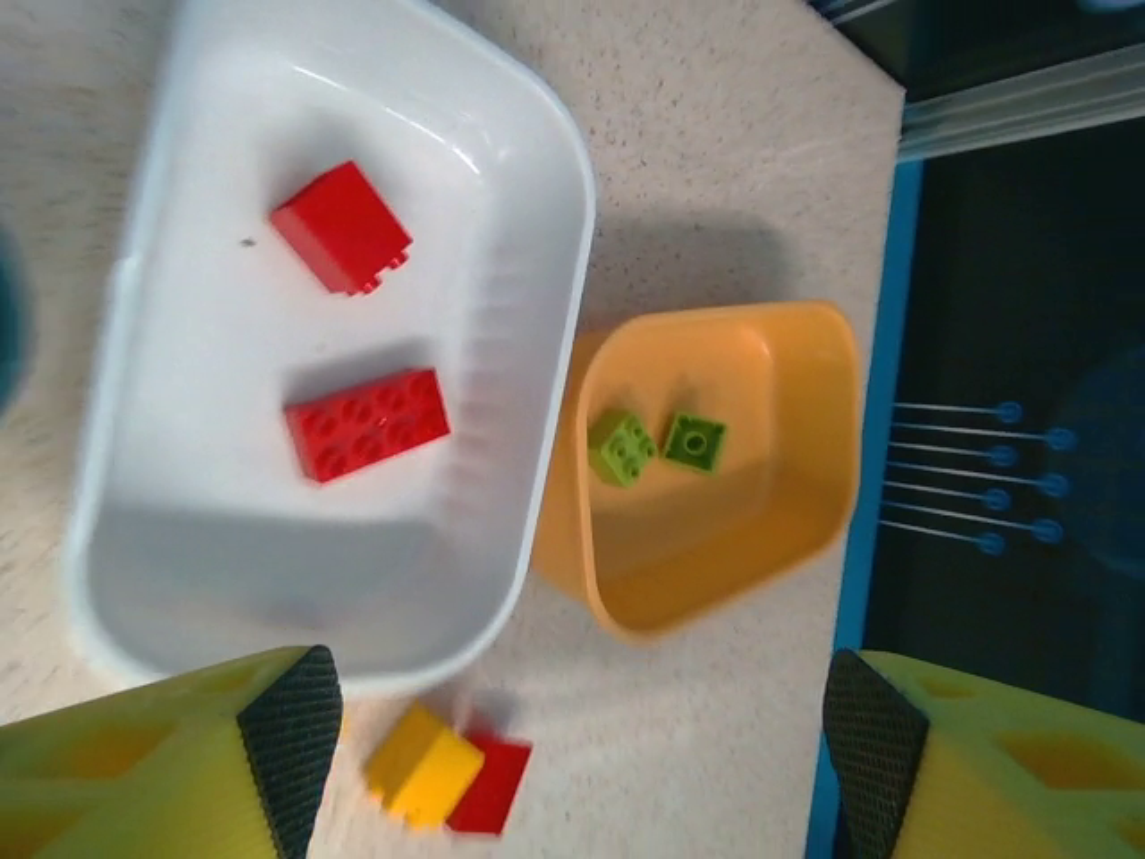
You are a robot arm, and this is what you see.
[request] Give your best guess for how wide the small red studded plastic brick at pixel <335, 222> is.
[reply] 0.039 m
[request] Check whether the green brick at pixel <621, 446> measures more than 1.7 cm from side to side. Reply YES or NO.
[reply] YES
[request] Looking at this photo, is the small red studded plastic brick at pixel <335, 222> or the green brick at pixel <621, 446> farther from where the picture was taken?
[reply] the green brick
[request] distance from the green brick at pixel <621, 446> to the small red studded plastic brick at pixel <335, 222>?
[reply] 0.185 m
